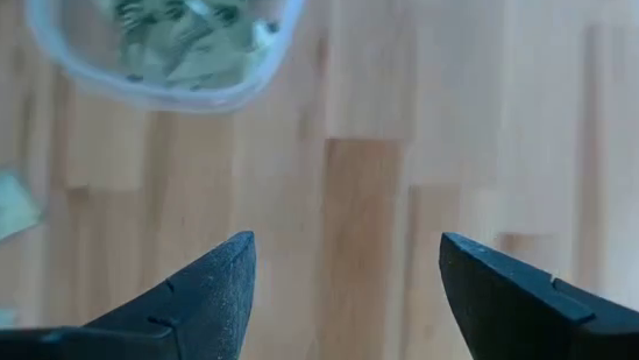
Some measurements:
Relative to the container located at (58, 13), is the gripper positioned on the left or the right in this image?
Options: right | left
right
To reach the container located at (58, 13), does the gripper need to move down or up in the image?
Options: down | up
up
